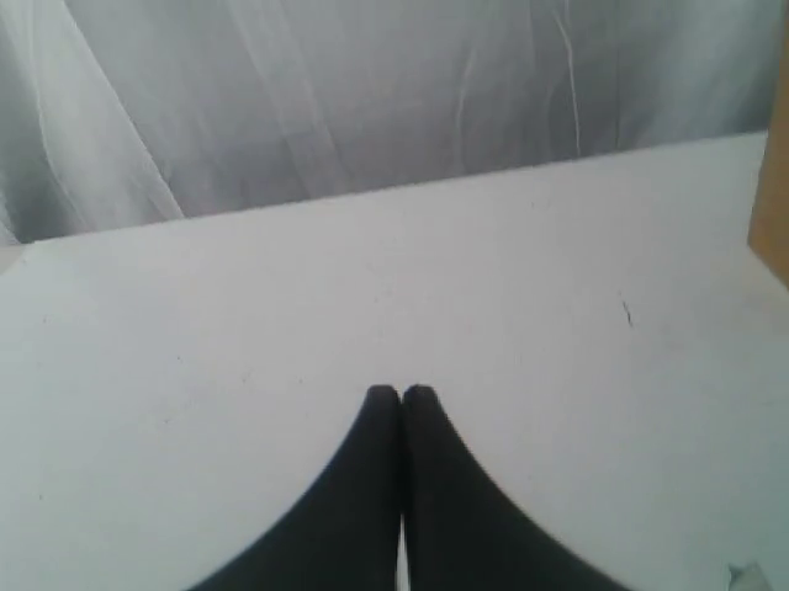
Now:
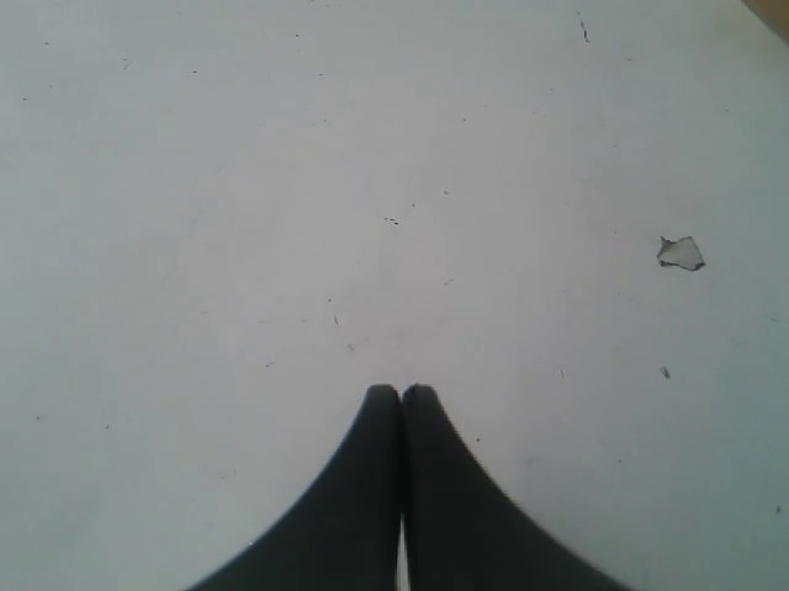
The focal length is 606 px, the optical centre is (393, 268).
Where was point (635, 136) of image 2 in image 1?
[688, 432]
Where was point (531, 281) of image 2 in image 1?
out of view
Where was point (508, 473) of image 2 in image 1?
out of view
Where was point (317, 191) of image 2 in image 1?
hidden
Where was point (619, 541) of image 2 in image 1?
out of view
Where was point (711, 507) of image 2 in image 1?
out of view
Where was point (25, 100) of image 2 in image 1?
[164, 419]
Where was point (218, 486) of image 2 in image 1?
out of view
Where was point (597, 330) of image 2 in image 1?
out of view
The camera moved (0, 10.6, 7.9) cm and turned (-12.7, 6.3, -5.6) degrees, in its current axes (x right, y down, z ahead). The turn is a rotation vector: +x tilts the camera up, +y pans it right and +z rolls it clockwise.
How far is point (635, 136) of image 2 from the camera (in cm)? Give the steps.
Match in image 1: (688, 432)
Lens distortion: small
Corrected for the turn = (688, 432) rotated by (12.7, -6.3, 5.6) degrees = (591, 312)
Shift in y = 312 - 136 = 176 px
Pixels from centre = 312 - 268 = 44 px
Depth = (focal length * move down - pixels from centre * move ahead) / shift = (606 * 10.6 - 44 * 7.9) / 176 = (6423.6 - 347.6) / 176 = 6076 / 176 = 34.5 cm
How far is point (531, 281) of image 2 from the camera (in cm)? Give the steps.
Match in image 1: out of view, so can't triangulate
Depth by eye ~ 28.6 cm
